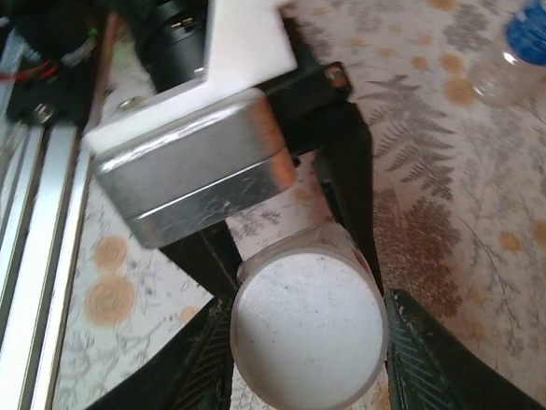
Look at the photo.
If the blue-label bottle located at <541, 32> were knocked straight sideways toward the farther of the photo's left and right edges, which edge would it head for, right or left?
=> Left.
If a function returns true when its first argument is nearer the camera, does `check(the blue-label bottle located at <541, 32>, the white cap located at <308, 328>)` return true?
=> No.
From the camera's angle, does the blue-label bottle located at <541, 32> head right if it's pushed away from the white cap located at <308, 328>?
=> Yes.
